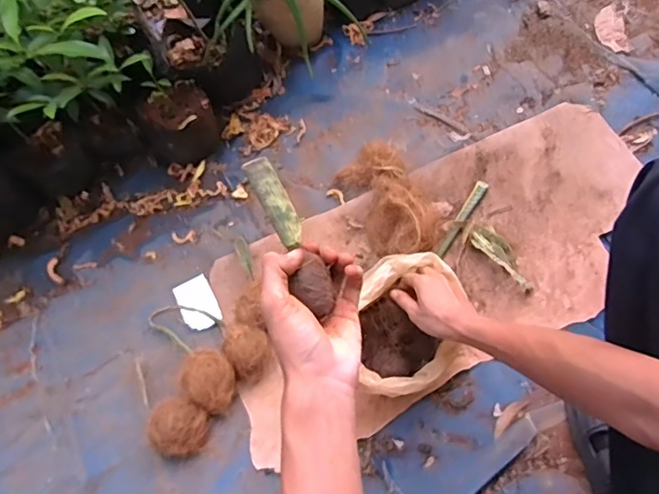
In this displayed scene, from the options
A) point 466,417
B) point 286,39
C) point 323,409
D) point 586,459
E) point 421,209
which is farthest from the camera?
point 286,39

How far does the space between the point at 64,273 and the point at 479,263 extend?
76.7cm

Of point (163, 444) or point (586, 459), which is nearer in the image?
point (586, 459)

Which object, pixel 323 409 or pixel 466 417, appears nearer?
pixel 323 409

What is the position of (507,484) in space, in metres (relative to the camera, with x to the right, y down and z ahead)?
(0.242, 0.316, 0.702)

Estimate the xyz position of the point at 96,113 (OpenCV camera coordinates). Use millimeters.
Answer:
(-462, -272, 1069)

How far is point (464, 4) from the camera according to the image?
112.0 centimetres

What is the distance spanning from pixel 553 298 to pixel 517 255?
94mm

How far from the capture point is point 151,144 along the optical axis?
1051mm

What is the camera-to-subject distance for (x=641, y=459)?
444 mm

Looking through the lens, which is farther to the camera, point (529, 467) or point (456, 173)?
point (456, 173)

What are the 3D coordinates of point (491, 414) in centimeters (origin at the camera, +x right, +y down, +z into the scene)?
(24.2, 24.5, 76.5)

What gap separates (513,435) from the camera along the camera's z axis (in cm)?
73.5

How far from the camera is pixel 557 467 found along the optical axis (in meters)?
0.709

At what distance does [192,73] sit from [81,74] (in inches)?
9.19

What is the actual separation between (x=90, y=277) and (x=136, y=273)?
0.294 ft

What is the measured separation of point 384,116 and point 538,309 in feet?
1.609

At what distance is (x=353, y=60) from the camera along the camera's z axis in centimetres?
110.3

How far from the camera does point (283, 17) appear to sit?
100.2 cm

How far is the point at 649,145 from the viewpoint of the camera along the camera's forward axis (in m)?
0.896

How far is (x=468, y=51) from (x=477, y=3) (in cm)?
15.8

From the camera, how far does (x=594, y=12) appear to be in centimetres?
106.5

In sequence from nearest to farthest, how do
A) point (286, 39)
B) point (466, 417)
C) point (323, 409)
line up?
point (323, 409)
point (466, 417)
point (286, 39)
